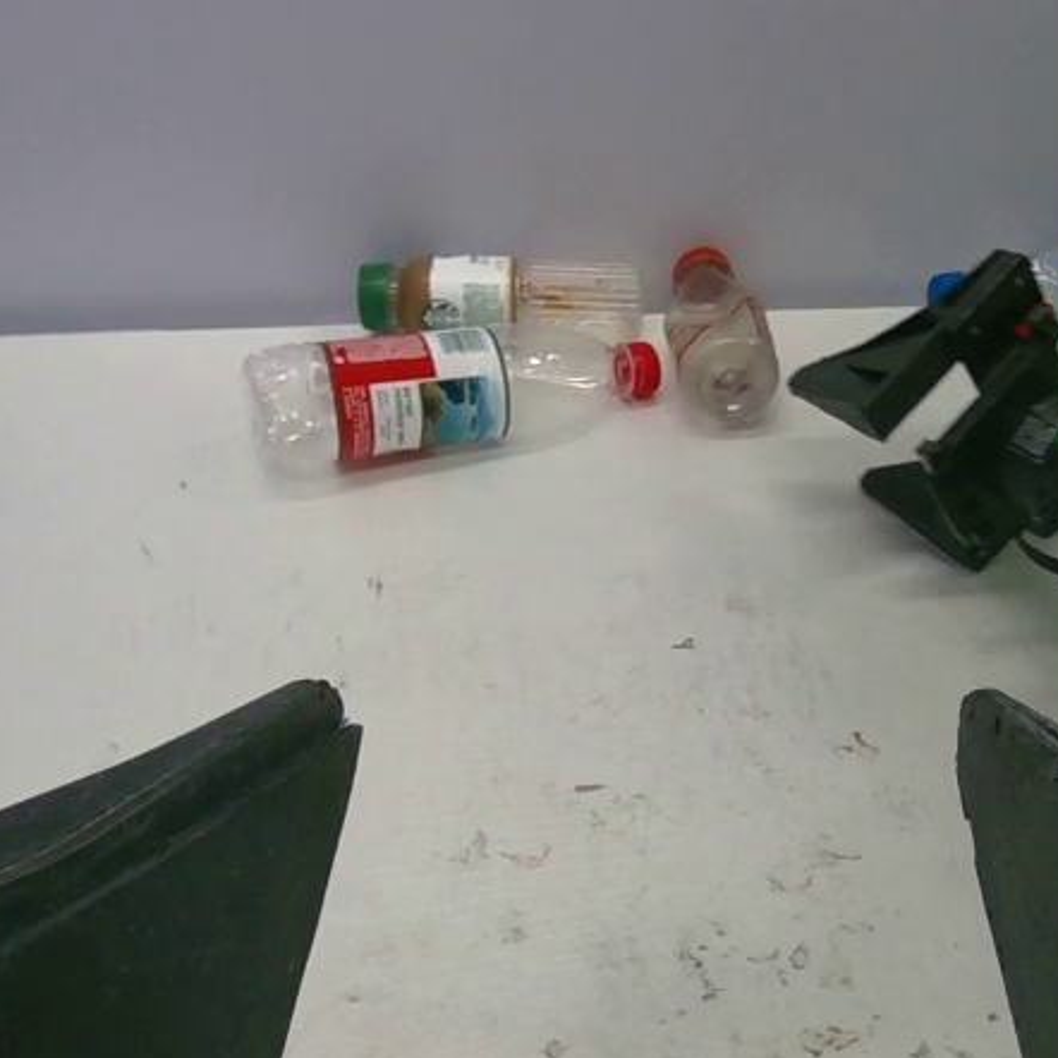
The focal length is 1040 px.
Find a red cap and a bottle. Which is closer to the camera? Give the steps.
Red cap: pixel (635, 360), depth ≈ 61.1 cm
Bottle: pixel (381, 396), depth ≈ 52.8 cm
Depths: 52.8 < 61.1
Answer: bottle
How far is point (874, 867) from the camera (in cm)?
43.2
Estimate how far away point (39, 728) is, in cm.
44.1
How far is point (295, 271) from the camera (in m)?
0.63
